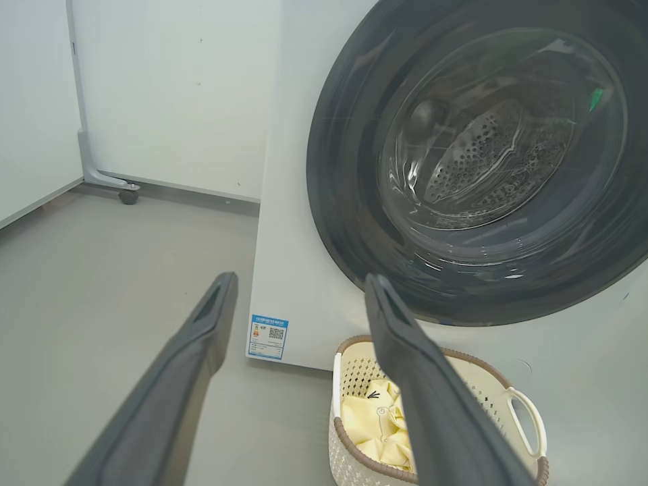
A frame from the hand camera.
Does the camera see point (112,195) at a greater distance than the door seen at (354,223)? Return a boolean.
true
Guess how far the basket seen at (479,378) is from the lens. Reply in plain English.
The picture puts the basket seen at (479,378) at a depth of 58 centimeters.
Does the camera see point (153,453) from a shorter distance than point (313,147)? Return a boolean.
true
Identify whichever of point (522,260) and point (610,460) lies farther from the camera. Reply in plain English.
In this photo, of point (522,260) and point (610,460), the more distant one is point (610,460).
